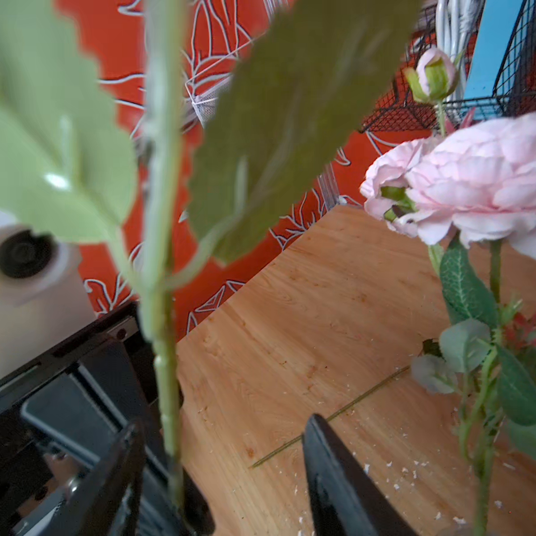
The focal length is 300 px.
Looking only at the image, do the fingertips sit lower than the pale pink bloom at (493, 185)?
Yes.
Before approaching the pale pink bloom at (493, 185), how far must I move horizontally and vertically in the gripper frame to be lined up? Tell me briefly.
Go 10.8 cm right and 5.8 cm up.
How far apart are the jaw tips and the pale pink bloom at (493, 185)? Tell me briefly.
Roughly 13.5 cm.
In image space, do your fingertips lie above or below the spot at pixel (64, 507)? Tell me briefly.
In the photo, the fingertips are above the spot at pixel (64, 507).
